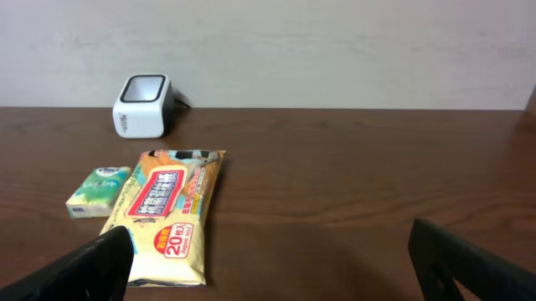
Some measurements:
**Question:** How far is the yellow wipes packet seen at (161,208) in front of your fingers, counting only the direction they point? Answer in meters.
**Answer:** Looks like 0.160 meters.

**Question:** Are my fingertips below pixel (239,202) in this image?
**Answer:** Yes.

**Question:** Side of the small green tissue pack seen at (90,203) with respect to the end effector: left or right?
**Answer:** Left.

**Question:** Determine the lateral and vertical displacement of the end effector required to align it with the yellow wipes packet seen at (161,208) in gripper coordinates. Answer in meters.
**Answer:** You'd move 0.111 meters to the left and 0.104 meters down.

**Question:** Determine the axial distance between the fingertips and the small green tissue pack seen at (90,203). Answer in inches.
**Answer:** 7.3 inches in the pointing direction.

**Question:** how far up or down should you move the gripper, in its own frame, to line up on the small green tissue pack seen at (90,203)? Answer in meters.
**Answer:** It's 0.116 meters down.

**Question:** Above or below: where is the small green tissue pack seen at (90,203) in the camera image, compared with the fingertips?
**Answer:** In the camera image, the small green tissue pack seen at (90,203) is above the fingertips.

